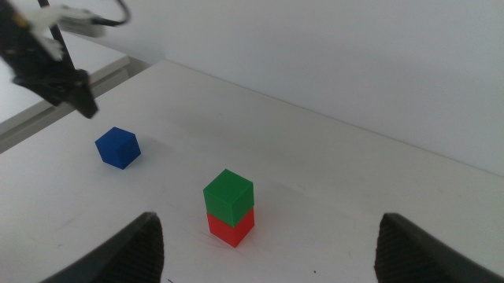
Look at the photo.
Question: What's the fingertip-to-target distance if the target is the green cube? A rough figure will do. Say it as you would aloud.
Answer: thirty-six centimetres

